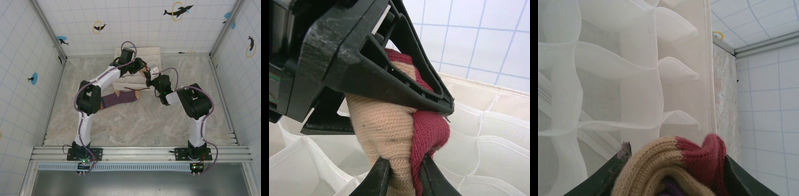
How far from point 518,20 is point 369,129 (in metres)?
0.33

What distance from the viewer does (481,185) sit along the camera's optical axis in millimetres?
131

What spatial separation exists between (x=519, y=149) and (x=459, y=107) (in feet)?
0.30

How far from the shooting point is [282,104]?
0.249ft

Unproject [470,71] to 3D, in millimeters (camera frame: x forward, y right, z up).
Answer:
(354, 154, 60)

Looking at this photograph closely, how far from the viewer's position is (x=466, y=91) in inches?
11.47

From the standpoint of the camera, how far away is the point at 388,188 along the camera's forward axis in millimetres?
79

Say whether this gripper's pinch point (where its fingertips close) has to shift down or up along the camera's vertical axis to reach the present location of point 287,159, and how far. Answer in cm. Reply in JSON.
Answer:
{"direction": "down", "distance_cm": 2.7}

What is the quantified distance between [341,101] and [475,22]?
12.28 inches

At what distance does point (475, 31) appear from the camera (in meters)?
0.32

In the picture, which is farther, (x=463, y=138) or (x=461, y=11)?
(x=461, y=11)

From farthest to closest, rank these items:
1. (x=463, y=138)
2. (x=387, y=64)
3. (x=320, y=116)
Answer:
(x=463, y=138) → (x=320, y=116) → (x=387, y=64)

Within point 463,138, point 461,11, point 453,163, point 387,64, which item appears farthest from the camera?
point 461,11

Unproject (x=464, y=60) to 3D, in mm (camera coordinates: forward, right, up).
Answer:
(352, 141, 84)

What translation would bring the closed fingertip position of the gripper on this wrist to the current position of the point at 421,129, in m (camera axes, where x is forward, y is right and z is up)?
(-0.017, 0.008, 0.019)

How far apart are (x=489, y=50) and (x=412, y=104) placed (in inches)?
12.20

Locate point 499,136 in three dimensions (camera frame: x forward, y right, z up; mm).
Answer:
(226, 141, -54)

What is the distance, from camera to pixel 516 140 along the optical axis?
219mm

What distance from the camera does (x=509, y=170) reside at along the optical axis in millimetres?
186

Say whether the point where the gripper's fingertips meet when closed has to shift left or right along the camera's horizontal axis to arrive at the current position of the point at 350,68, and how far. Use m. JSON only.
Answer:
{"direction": "left", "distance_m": 0.019}

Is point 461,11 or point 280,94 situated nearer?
point 280,94

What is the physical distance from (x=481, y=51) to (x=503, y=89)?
0.10 meters

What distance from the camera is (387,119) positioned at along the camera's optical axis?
77 millimetres

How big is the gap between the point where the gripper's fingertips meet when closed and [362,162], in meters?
0.17

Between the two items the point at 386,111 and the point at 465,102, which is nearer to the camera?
the point at 386,111

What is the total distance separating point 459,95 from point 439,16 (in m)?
0.18

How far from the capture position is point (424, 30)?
378mm
